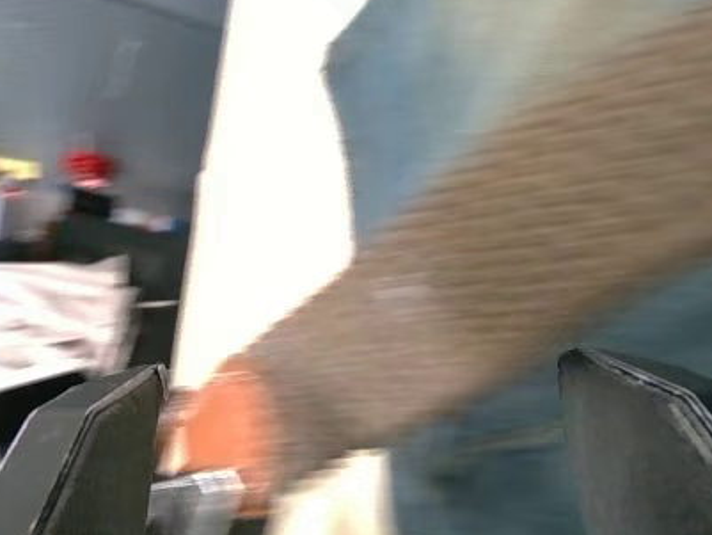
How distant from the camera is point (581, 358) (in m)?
0.10

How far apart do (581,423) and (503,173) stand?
0.157ft

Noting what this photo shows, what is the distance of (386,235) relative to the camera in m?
0.14

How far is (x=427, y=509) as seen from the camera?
229mm

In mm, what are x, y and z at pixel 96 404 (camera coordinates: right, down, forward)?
(-30, 16, 79)

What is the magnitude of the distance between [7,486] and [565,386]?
0.261 ft

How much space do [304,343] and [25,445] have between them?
0.279 feet

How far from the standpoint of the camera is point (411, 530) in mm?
239

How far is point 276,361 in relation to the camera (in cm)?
15.6

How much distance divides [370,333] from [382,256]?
1.6cm

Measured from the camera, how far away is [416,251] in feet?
0.44

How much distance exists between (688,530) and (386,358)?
79 millimetres

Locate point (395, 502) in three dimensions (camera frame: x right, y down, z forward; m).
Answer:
(0.014, 0.087, 0.253)

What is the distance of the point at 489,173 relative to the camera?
0.13 meters

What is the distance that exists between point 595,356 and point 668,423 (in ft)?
0.08

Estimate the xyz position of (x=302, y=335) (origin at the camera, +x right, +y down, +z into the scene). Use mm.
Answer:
(-12, 15, 152)

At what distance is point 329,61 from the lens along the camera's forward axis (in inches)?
16.16

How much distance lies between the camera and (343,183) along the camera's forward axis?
0.36 metres
